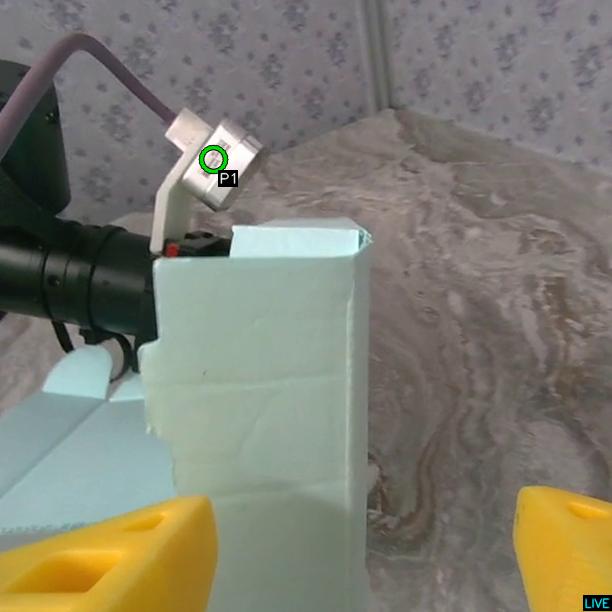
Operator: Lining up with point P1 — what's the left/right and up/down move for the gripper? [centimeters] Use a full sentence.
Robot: Aiming the tool tip at point P1 without moving forward requires 7.2cm left and 3.4cm up.
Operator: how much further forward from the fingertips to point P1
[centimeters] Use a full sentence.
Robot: The approach-axis offset between the TCP and point P1 is 19.4cm.
